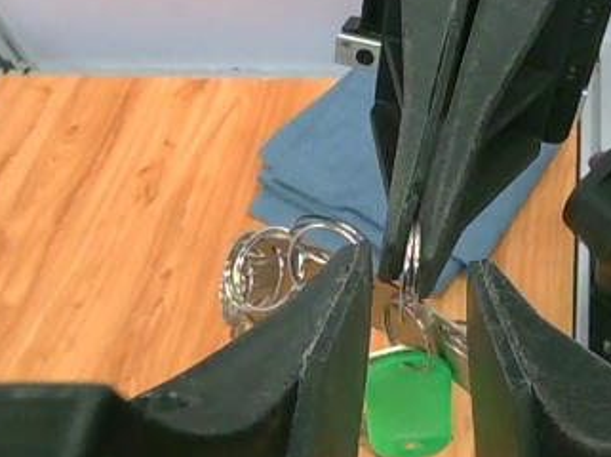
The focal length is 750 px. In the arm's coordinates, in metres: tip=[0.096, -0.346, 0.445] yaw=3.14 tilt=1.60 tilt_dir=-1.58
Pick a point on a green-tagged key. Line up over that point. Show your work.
Green-tagged key: pixel (408, 412)
Going straight down, the gripper lands at: (426, 320)
Offset right in the image ≈ -0.006 m
Offset up in the image ≈ -0.015 m
Image right, in the arm's axes = (cos(yaw), sin(yaw)) = (cos(3.14), sin(3.14)) = (-1.000, 0.002)
Image up, in the arm's axes = (-sin(yaw), cos(yaw)) = (-0.002, -1.000)
Move = offset right × image right + offset up × image up = -0.006 × (-1.000, 0.002) + (-0.015) × (-0.002, -1.000) = (0.006, 0.015) m
Target = tip + move = (0.096, -0.346) + (0.006, 0.015) = (0.102, -0.331) m
Length of the move = √(0.006² + 0.015²) = 0.016 m
Already lined up (within 0.02 m)? 0.016 < 0.02, so yes
